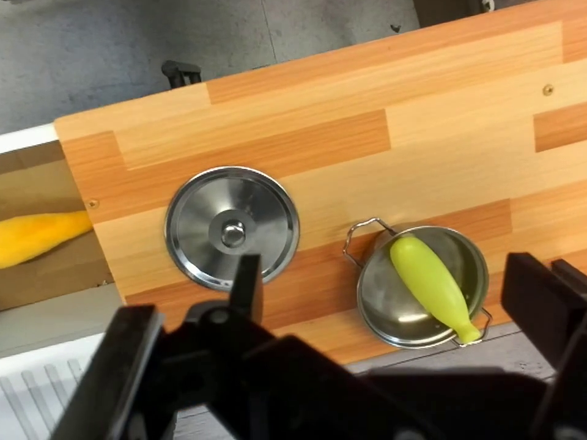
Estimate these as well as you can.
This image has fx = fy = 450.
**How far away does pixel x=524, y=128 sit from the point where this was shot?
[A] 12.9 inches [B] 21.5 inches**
A

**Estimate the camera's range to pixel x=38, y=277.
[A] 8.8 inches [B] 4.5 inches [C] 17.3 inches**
C

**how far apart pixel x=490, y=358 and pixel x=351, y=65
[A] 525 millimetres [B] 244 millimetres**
B

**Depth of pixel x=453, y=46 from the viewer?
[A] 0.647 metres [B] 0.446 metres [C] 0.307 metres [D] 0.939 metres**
C

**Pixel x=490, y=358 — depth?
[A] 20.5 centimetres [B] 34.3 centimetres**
B

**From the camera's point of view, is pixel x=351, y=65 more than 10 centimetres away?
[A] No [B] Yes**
B

